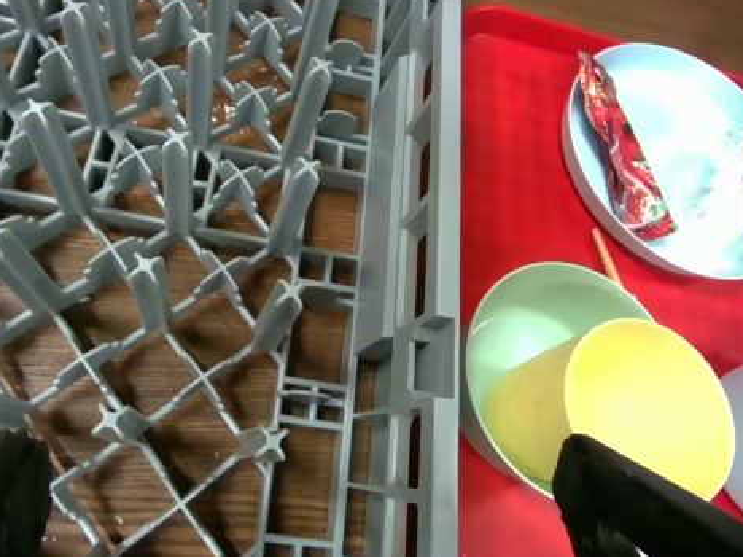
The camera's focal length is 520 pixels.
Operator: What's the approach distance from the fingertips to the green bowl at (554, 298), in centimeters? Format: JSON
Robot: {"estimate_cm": 18.6}
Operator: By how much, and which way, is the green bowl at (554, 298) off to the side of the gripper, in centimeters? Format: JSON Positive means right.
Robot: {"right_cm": 14.2}
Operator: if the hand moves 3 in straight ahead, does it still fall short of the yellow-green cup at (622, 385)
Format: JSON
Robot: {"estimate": true}
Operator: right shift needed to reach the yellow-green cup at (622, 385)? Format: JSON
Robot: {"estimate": true}
